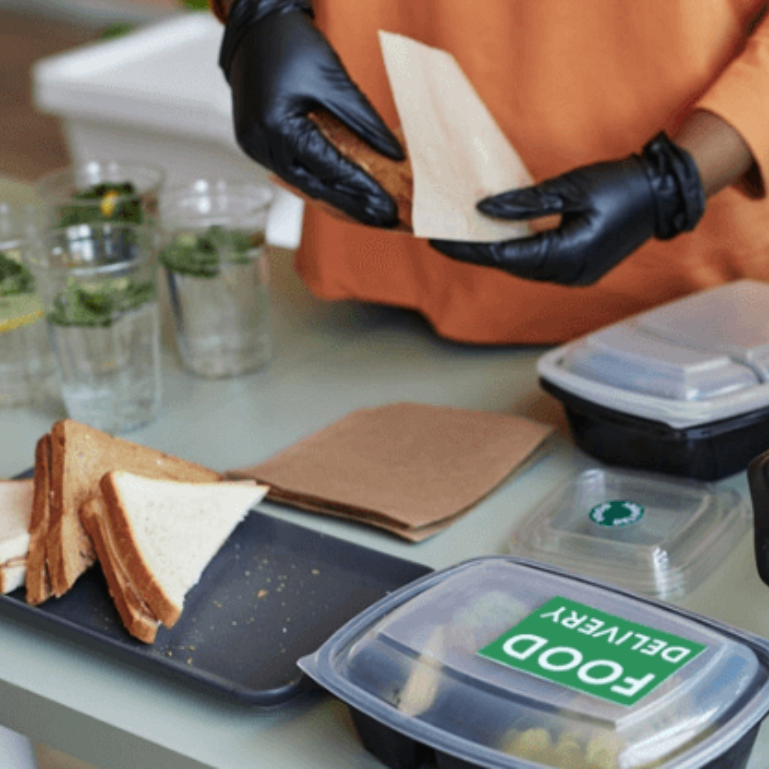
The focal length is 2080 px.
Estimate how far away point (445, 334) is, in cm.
141.5
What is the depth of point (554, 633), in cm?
100.8
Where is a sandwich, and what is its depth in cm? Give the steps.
Position in the image: (74, 487)
Edges: (24, 592), (126, 441)
Apparent size = sqrt((126 - 24)**2 + (592 - 441)**2) = 182 px
Actual size ~ 10.0 cm
Depth = focal length * actual size / apparent size = 2080 * 10.0 / 182 = 114.3 cm
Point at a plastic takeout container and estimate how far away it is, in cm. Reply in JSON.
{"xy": [705, 377], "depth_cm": 122.5}
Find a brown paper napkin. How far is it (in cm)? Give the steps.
Position in the image: (402, 465)
Edges: (233, 476), (550, 432)
Apparent size = sqrt((550 - 233)**2 + (476 - 432)**2) = 320 px
Actual size ~ 19.1 cm
Depth = focal length * actual size / apparent size = 2080 * 19.1 / 320 = 124.2 cm
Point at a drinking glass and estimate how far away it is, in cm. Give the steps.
Position in the image: (102, 319)
Edges: (85, 224), (120, 432)
Apparent size = sqrt((120 - 85)**2 + (432 - 224)**2) = 211 px
Actual size ~ 13.0 cm
Depth = focal length * actual size / apparent size = 2080 * 13.0 / 211 = 128.2 cm
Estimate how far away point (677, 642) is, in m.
0.999
